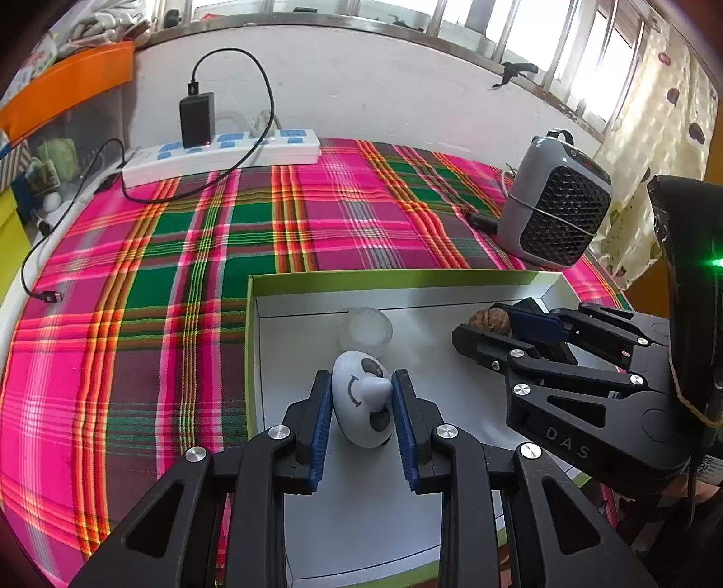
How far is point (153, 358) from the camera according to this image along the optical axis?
125 millimetres

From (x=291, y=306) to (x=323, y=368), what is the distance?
0.04 m

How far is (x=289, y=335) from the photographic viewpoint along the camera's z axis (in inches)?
5.97

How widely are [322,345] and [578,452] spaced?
0.13 m

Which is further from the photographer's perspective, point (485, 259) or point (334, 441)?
point (485, 259)

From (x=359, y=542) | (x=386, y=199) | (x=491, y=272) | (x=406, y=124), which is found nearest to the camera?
(x=359, y=542)

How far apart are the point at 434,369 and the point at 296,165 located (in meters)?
0.27

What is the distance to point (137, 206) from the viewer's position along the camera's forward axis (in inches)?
8.08

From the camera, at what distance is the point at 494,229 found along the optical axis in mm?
272

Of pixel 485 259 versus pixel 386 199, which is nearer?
pixel 485 259

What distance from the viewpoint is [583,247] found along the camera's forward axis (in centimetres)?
22.3

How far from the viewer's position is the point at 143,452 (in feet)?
0.30

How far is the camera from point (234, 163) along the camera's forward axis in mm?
265

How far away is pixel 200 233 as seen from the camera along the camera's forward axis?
0.19 metres

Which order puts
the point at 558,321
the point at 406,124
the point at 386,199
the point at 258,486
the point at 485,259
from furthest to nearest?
the point at 406,124, the point at 386,199, the point at 485,259, the point at 558,321, the point at 258,486

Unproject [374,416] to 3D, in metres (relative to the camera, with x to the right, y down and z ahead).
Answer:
(0.006, 0.045, 0.110)

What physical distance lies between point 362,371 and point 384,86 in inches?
18.25

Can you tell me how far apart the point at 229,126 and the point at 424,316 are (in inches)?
17.65

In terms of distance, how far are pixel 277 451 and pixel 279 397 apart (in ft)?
0.21

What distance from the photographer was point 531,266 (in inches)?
9.92

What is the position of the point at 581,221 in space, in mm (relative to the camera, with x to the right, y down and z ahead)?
(217, -85, 201)

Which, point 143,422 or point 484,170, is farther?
point 484,170

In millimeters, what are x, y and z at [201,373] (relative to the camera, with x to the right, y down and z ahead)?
(-85, 35, 128)
